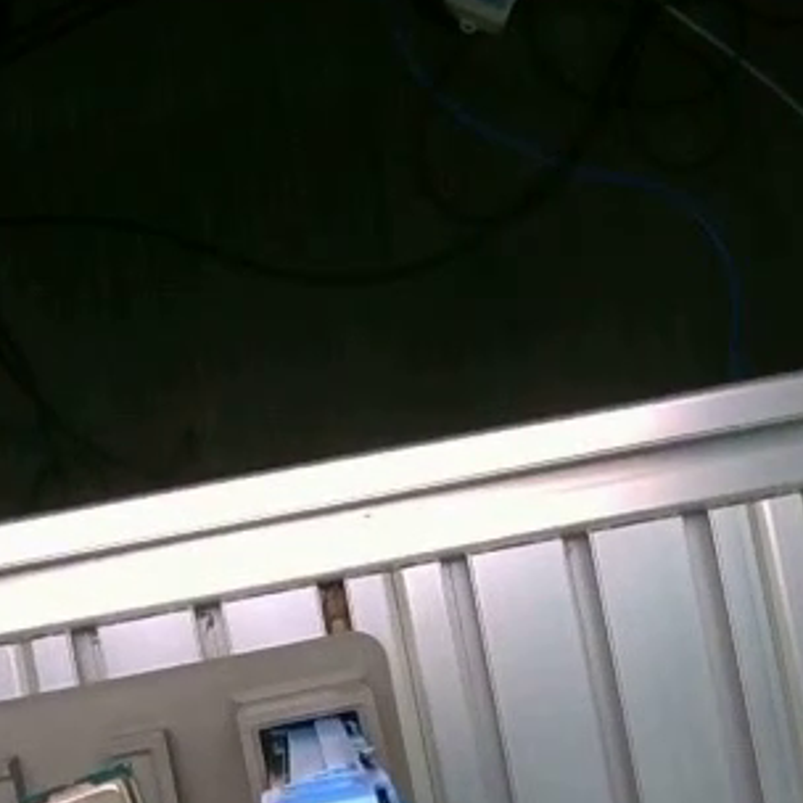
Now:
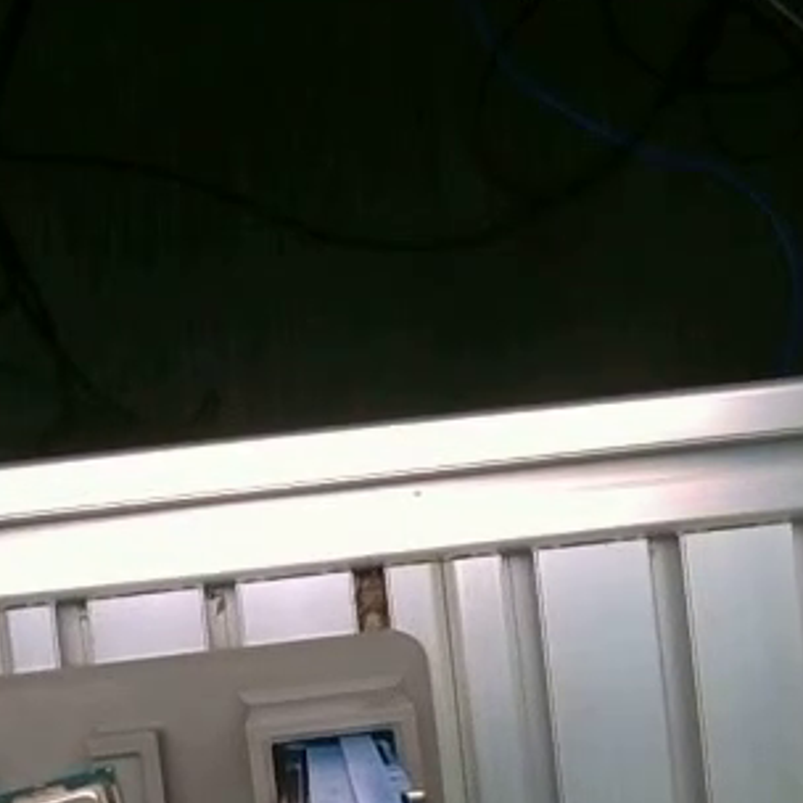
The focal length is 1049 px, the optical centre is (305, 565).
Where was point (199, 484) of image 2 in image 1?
[183, 522]
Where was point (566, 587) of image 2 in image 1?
[497, 584]
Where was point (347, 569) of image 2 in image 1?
[313, 583]
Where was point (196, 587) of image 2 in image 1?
[187, 609]
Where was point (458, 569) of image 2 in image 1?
[405, 576]
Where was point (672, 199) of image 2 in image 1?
[609, 214]
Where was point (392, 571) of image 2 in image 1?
[350, 583]
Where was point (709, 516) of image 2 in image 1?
[611, 515]
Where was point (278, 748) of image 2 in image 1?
[264, 734]
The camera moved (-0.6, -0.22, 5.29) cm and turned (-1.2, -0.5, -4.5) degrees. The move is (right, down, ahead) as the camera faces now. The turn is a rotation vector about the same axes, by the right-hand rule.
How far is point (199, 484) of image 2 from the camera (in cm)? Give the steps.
In image 1: (183, 522)
Lens distortion: small
With the camera's turn undone = (183, 522) rotated by (1.2, 0.5, 4.5) degrees = (197, 491)
Shift in y = 491 - 484 = 7 px, too small to triangulate
Depth ≈ 27.6 cm
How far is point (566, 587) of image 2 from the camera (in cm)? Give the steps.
In image 1: (497, 584)
Lens distortion: small
With the camera's turn undone = (497, 584) rotated by (1.2, 0.5, 4.5) degrees = (505, 577)
Shift in x = 505 - 566 = -61 px
Pixels from centre = 505 - 305 = 200 px
Depth = (focal length × move right - pixels from centre × move ahead) / shift = (1049 × (-0.6) - 200 × 5.29) / (-61) = (-629.4 - 1058) / (-61) = -1687.4 / (-61) = 27.7 cm
